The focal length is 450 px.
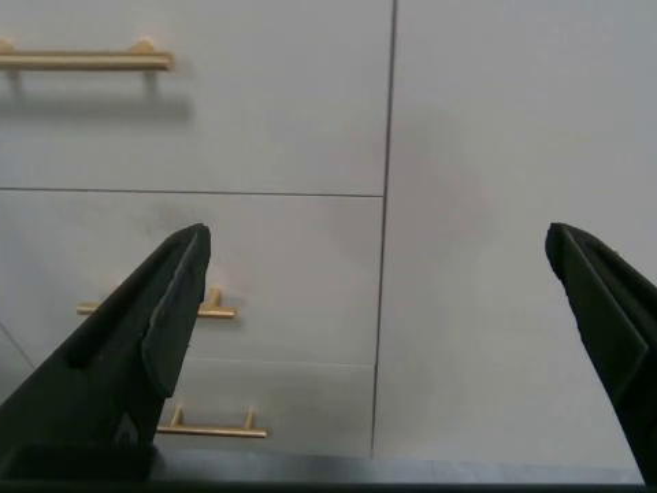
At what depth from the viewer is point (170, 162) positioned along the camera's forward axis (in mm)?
354

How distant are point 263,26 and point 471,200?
206 mm

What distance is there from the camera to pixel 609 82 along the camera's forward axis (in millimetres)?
291

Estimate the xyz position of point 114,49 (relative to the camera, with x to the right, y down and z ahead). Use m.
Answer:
(-0.139, -0.128, 0.296)

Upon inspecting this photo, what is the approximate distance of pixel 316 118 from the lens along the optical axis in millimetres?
324

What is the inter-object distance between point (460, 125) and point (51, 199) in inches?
13.37

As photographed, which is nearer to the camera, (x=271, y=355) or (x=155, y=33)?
(x=155, y=33)

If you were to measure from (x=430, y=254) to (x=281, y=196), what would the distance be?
146 millimetres

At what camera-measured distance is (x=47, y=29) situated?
289mm

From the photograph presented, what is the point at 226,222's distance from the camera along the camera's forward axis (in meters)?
0.394

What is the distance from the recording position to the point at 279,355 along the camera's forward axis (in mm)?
532

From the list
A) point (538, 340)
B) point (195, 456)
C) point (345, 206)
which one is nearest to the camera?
point (345, 206)

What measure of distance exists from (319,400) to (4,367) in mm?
419

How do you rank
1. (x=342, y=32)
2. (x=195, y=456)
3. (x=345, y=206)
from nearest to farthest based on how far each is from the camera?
(x=342, y=32) → (x=345, y=206) → (x=195, y=456)

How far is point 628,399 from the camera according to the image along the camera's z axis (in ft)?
0.298

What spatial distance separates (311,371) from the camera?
0.554m

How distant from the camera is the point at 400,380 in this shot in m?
0.563

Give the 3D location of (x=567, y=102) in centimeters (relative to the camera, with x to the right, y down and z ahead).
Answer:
(16.7, -10.1, 30.3)

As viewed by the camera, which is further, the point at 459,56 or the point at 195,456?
the point at 195,456

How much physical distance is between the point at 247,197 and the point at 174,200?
0.061 m

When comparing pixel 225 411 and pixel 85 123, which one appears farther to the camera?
pixel 225 411

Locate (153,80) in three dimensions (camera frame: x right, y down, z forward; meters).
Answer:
(-0.118, -0.113, 0.309)

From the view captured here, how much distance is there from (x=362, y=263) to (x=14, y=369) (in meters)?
0.506
